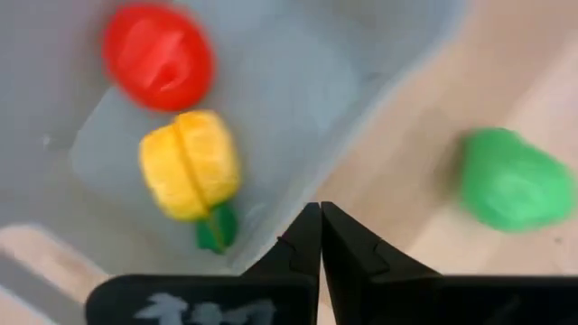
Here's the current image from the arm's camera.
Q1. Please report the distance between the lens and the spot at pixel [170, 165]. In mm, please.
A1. Looking through the camera, the spot at pixel [170, 165] is about 161 millimetres away.

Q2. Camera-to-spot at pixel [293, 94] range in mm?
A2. The distance from the camera to the spot at pixel [293, 94] is 197 millimetres.

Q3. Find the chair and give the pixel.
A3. I'd need a view that shows the chair, and this one doesn't.

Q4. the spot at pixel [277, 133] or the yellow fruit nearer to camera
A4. Comparing the spot at pixel [277, 133] with the yellow fruit, the nearer to the camera is the yellow fruit.

